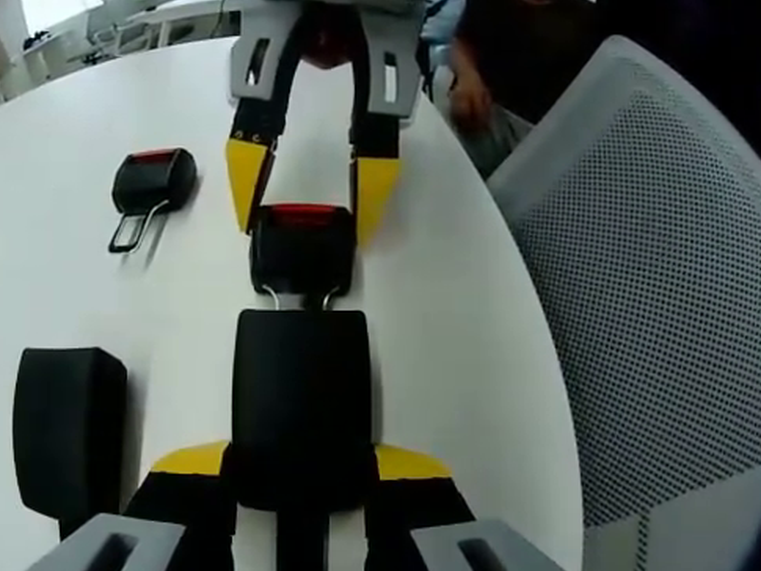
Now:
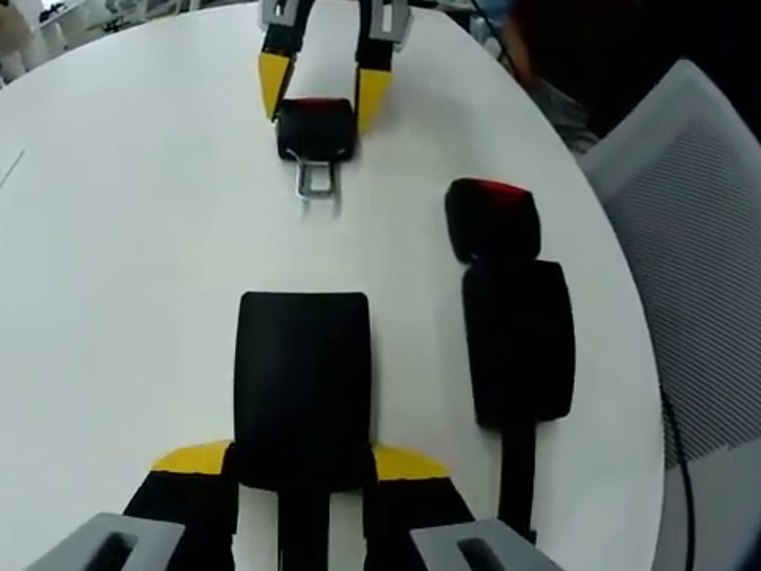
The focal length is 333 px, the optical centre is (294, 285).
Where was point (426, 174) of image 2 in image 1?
hidden
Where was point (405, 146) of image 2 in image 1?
hidden
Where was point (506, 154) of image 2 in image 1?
hidden
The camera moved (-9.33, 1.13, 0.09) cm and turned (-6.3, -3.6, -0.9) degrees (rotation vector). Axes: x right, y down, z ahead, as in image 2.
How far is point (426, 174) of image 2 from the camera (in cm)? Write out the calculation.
Match in image 1: hidden, so can't triangulate
Depth: about 19.5 cm
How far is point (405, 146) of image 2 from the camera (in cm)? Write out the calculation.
Match in image 1: hidden, so can't triangulate
Depth: about 20.9 cm
